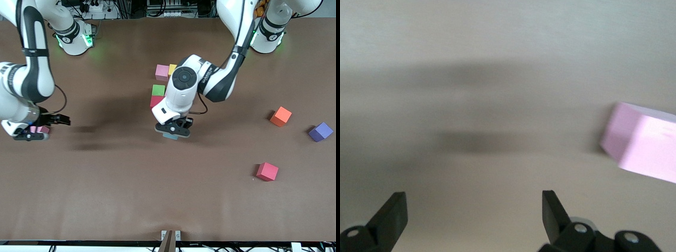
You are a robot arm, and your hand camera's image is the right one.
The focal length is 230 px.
end effector centering move for the pink block at <647, 147> = Right by 167 mm / up by 14 mm.
the pink block at <647, 147> z distance from camera = 227 mm.
